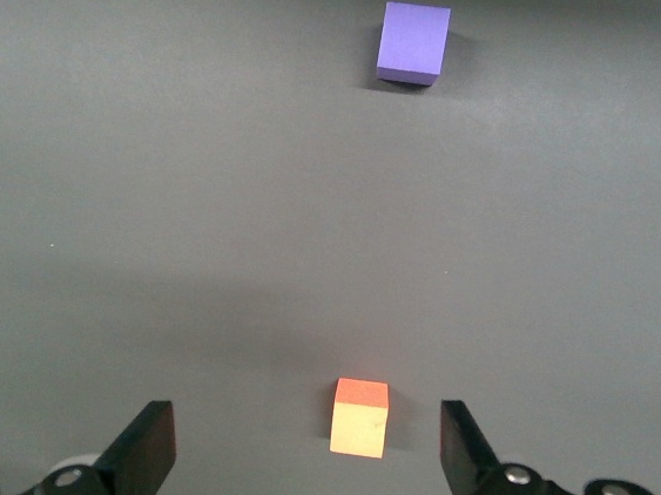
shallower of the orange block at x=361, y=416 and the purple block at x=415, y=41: The purple block
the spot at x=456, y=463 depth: 13cm
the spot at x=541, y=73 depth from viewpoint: 48cm
